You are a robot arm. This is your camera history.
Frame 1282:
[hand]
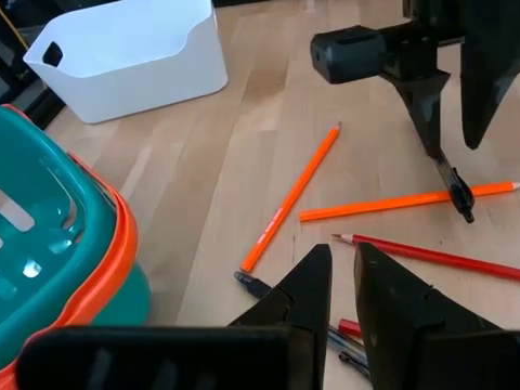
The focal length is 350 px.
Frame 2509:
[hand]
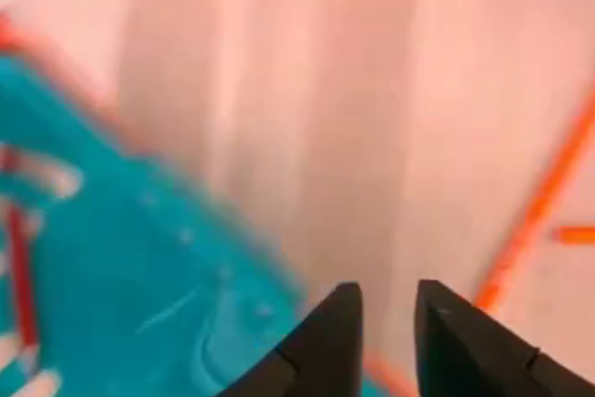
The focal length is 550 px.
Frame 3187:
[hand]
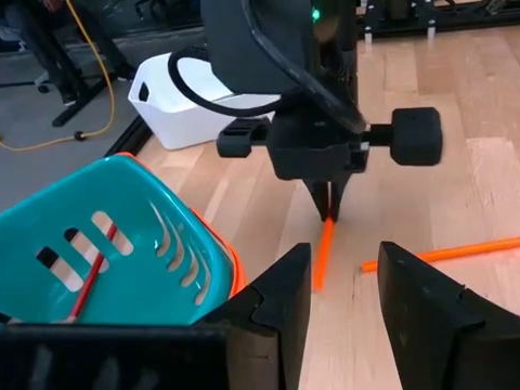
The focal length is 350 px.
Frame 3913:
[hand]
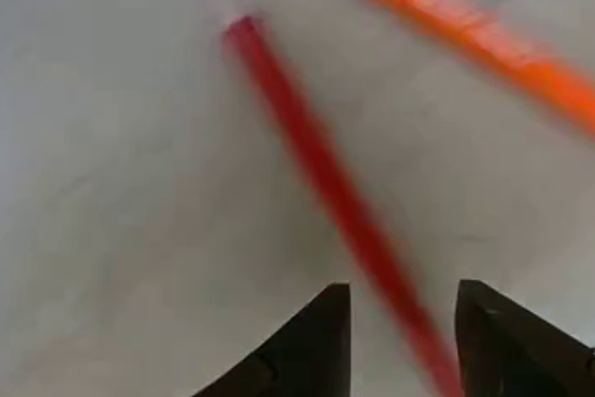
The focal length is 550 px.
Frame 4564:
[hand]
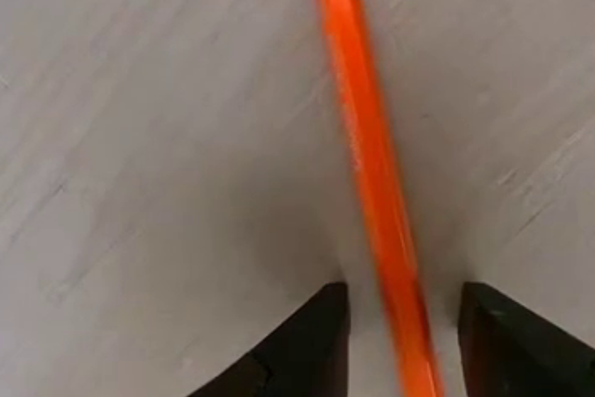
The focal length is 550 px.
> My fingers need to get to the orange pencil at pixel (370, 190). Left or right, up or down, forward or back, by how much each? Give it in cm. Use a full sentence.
The move is 0.5 cm left, 2.9 cm up and 1.4 cm back.
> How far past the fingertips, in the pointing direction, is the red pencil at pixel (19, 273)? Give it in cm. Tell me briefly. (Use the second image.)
The red pencil at pixel (19, 273): 13.8 cm.
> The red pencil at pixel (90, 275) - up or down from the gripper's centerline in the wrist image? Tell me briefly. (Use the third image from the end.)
Go down.
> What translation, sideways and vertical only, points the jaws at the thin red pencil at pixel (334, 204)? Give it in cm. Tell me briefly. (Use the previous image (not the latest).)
Just 1.1 cm left and 1.7 cm up.
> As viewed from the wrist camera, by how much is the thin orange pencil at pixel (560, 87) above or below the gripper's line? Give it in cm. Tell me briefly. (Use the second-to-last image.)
I'd say 4.0 cm up.
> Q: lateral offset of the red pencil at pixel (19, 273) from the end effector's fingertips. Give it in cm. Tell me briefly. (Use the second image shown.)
Probably 16.4 cm left.
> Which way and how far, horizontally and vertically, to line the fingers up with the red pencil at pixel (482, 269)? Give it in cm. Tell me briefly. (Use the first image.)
Shift 9.6 cm right and 6.0 cm down.
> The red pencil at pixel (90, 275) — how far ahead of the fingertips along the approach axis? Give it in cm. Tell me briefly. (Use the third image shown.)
About 18.9 cm.
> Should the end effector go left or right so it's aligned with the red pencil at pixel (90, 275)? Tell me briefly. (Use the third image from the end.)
Left, I think.
